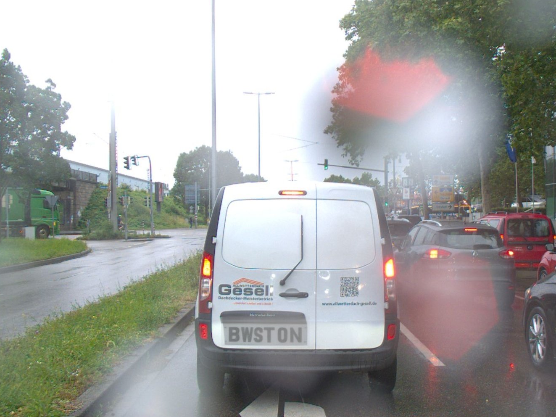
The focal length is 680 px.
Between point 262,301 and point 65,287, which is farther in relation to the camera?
point 65,287

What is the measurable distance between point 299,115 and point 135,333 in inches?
128

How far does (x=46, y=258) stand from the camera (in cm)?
2701

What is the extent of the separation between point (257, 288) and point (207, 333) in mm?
530

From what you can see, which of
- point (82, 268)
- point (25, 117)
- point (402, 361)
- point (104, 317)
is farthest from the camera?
point (25, 117)

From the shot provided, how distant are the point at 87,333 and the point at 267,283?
3.14m

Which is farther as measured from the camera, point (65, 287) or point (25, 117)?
point (25, 117)

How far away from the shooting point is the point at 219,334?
5515mm

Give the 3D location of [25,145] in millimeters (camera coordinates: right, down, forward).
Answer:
(-11412, -2694, 31242)

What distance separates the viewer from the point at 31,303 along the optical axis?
522 inches

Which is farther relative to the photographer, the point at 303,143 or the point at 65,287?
the point at 65,287

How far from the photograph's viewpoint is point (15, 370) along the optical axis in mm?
5814

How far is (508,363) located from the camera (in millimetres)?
11247

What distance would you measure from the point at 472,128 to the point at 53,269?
1793cm

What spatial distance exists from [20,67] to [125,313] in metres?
27.9

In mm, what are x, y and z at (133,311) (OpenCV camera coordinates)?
(-1691, 1149, 8048)

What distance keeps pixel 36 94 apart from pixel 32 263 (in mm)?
10217

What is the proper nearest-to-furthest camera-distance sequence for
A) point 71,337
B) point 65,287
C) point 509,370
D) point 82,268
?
point 71,337, point 509,370, point 65,287, point 82,268

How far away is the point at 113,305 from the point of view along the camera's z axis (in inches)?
402

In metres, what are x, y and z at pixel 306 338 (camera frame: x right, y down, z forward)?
(0.23, 0.99, 5.42)

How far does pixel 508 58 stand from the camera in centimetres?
1715

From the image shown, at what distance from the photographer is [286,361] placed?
5.36 m

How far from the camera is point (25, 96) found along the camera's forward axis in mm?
31908
